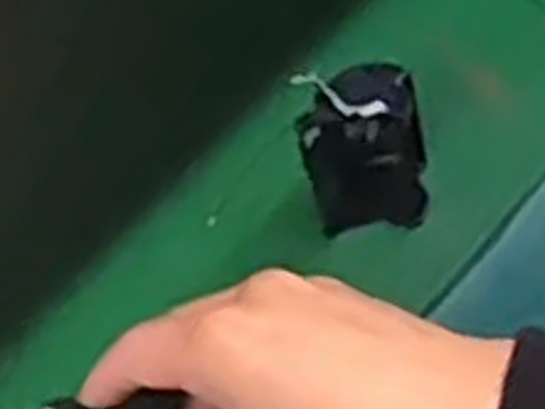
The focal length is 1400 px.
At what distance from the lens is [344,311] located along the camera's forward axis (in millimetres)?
468

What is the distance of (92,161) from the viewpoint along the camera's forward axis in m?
0.794

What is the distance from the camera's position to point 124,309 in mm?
619

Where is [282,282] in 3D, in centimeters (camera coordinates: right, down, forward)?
(0.4, 2.7, 48.2)

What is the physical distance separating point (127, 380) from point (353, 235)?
142mm

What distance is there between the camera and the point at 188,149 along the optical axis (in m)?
0.802

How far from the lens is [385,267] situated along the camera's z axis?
602 millimetres

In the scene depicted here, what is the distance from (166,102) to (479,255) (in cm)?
25.4

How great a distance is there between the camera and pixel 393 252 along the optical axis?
0.602m

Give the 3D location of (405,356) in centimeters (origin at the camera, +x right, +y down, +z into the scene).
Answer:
(4.3, 5.0, 45.4)

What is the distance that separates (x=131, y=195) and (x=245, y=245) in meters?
0.207

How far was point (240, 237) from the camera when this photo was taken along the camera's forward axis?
60.9 centimetres

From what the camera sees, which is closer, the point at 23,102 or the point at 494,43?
the point at 494,43

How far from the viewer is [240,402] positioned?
46.6 cm

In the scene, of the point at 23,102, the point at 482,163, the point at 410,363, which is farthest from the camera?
the point at 23,102

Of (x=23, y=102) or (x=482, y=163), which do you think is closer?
(x=482, y=163)

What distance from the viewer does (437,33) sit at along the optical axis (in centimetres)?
63.9

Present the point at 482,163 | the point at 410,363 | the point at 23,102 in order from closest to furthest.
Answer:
the point at 410,363
the point at 482,163
the point at 23,102

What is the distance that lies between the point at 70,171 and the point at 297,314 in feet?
1.157

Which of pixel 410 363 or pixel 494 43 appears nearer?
pixel 410 363

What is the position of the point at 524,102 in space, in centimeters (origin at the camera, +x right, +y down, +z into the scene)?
(11.4, -4.7, 62.6)

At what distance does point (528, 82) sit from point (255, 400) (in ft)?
0.790

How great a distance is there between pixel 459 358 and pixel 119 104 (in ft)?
1.245
